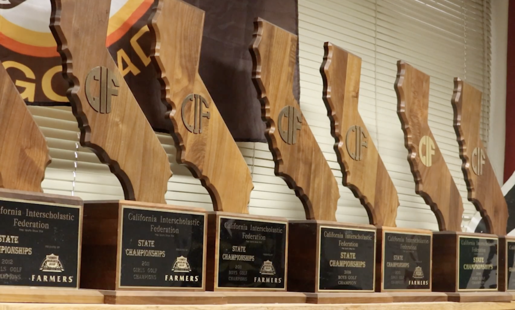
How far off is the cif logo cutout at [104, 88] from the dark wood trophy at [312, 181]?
~0.47 meters.
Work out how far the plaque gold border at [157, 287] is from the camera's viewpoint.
~1.65 meters.
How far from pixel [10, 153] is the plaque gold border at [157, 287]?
~0.29 meters.
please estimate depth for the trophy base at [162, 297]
~1.65 meters.
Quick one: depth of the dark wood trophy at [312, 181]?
~1.97 meters.
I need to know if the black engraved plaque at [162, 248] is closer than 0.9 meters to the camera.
No.
